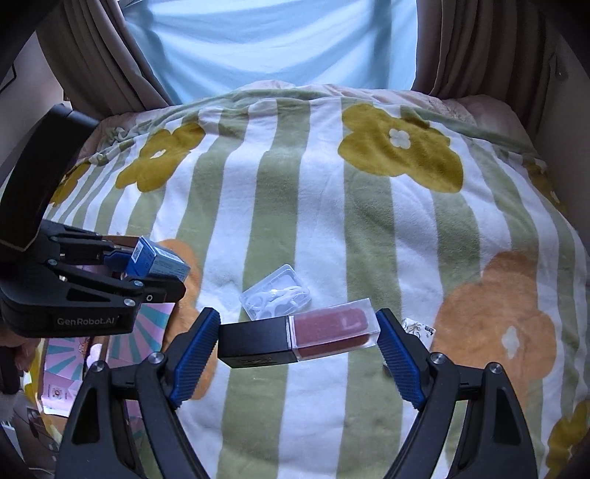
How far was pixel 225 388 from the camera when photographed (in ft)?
0.760

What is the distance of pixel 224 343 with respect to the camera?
10.5 cm

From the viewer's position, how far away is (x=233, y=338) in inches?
4.15

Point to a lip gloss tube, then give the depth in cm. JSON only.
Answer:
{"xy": [298, 339], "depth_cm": 10.1}

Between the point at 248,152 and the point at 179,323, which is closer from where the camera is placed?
the point at 179,323

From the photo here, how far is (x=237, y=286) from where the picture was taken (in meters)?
0.304

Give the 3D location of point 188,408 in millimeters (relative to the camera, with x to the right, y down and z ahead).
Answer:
(-139, 205, 216)

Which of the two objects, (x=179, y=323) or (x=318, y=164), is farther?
(x=318, y=164)

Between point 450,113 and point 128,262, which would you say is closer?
point 128,262

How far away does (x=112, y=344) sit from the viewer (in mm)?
173

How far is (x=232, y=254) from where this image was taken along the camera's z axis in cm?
32.5

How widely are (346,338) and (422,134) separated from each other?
443 mm

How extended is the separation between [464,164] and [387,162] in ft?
0.529

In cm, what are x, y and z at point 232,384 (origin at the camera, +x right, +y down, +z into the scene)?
(-7.6, 16.4, 23.4)

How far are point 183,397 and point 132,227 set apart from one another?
0.420 metres

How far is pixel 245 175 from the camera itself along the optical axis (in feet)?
1.182

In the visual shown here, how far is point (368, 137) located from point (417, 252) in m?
0.239

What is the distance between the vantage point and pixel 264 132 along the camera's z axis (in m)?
0.443
